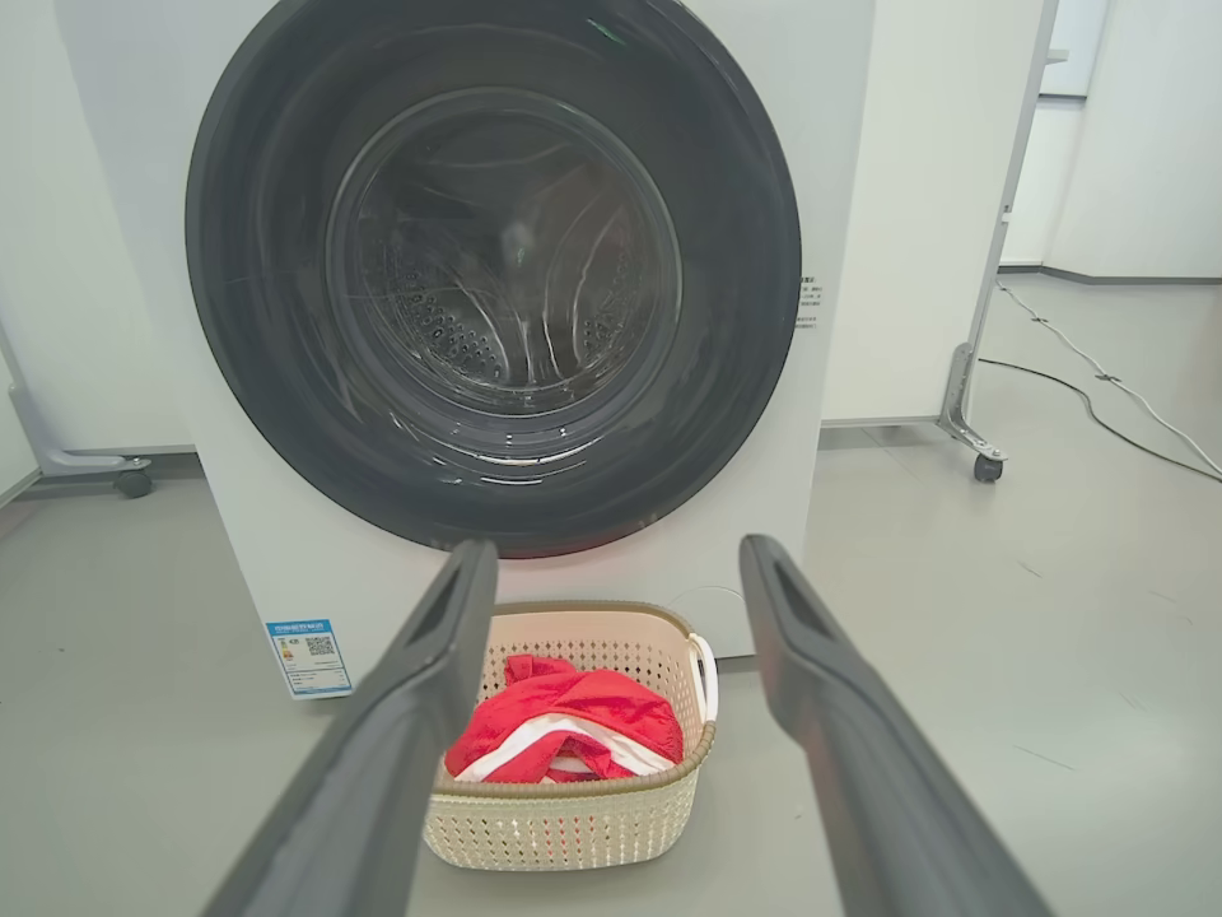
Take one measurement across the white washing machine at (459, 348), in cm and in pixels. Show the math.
Real size ≈ 54.3 cm
Edges: (166, 348), (828, 348)
Size in pixels = 828 - 166 = 662 px
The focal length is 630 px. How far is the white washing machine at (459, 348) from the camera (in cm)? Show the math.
Distance = focal length × real size / size in pixels = 630 × 54.3 / 662 = 51.7 cm
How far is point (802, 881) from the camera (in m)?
0.505
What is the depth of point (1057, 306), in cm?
238.4
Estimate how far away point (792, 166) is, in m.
0.477
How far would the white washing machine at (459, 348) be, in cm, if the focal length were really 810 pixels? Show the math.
Distance = focal length × real size / size in pixels = 810 × 54.3 / 662 = 66.4 cm
